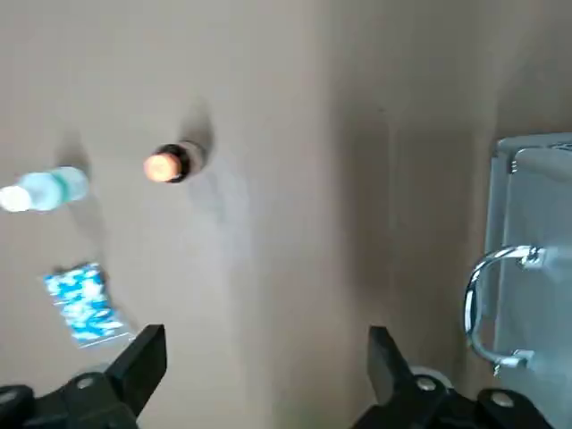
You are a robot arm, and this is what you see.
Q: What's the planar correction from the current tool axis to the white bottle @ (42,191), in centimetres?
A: 28.3 centimetres left; 5.1 centimetres up
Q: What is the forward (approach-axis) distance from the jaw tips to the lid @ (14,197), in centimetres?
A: 22.6 centimetres
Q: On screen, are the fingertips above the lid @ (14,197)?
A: no
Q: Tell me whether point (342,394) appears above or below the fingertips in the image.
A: below
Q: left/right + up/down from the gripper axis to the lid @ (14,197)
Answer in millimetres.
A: 297 millimetres left; 47 millimetres up
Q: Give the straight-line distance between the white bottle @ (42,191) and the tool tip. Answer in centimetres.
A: 38.1 centimetres
